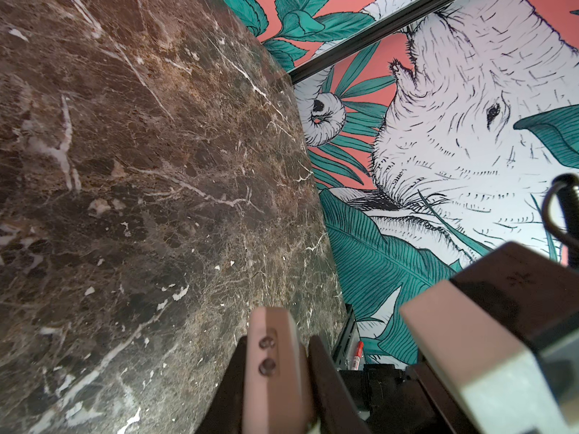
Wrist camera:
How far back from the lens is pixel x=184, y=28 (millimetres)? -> The depth is 329 millimetres.
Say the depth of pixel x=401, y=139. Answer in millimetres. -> Around 714 millimetres.
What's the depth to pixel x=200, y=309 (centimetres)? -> I'd estimate 25.5 centimetres.
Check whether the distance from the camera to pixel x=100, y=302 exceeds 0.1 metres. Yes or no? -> yes
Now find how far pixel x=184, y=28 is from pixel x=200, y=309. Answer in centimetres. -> I'd say 34.9 centimetres.
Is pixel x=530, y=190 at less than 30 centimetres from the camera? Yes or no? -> no
